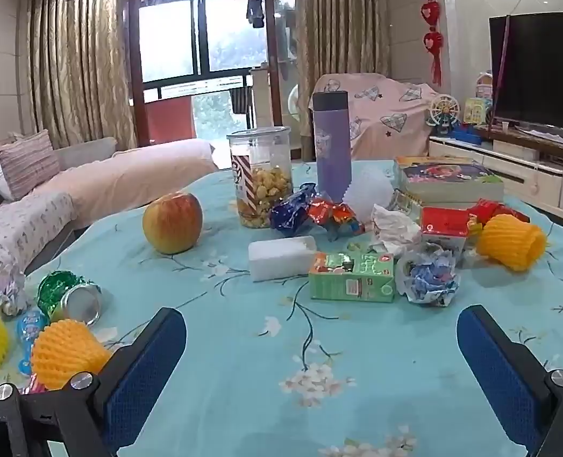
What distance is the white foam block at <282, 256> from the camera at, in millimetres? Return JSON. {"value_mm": 366}
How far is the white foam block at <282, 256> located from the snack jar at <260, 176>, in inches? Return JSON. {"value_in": 5.9}
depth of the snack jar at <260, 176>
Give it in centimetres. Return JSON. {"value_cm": 47.0}
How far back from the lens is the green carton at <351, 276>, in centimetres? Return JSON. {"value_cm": 31.1}
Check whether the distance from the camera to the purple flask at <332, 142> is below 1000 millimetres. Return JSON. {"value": true}
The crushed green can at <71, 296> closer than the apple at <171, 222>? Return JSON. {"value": true}
